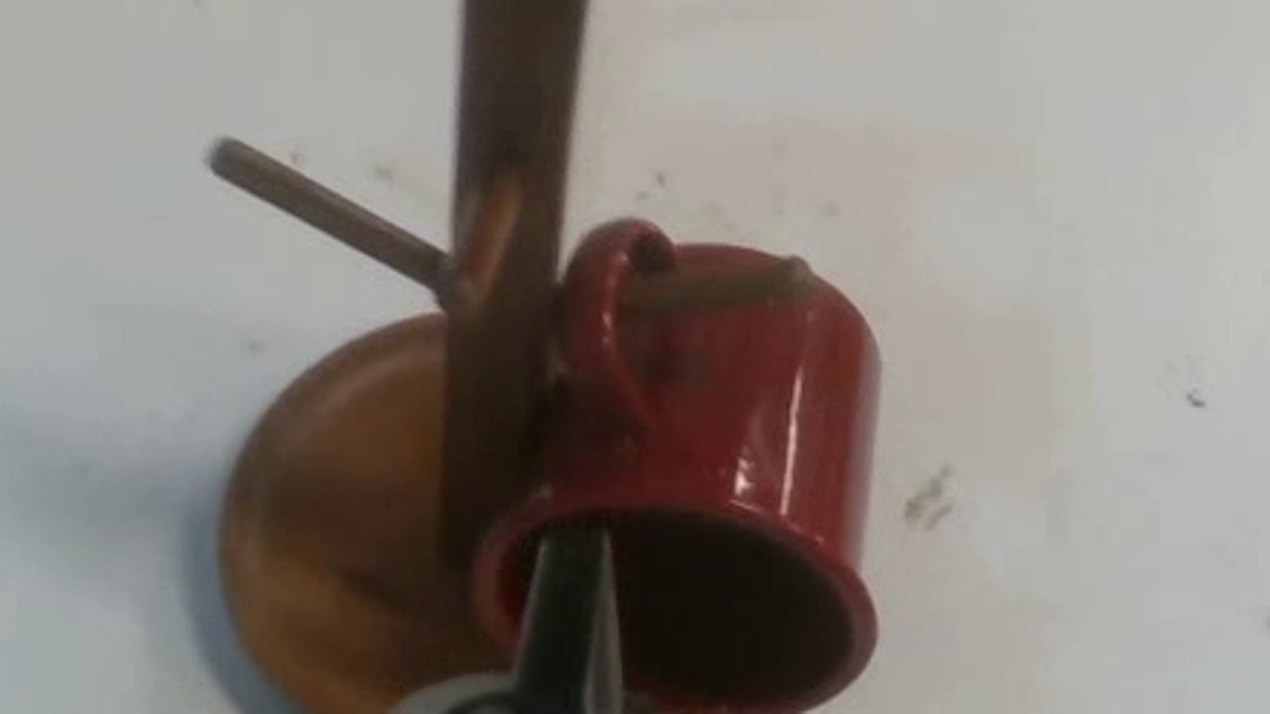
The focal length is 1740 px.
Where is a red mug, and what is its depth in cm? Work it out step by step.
Position in the image: (710, 429)
Edges: (544, 432), (859, 530)
Span in the image = sqrt((859 - 544)**2 + (530 - 432)**2) = 330 px
True span ~ 8.1 cm
Depth = focal length * true span / span in the image = 1740 * 8.1 / 330 = 42.7 cm
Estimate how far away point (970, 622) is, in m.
0.53
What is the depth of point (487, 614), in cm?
44.8
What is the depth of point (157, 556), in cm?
51.6
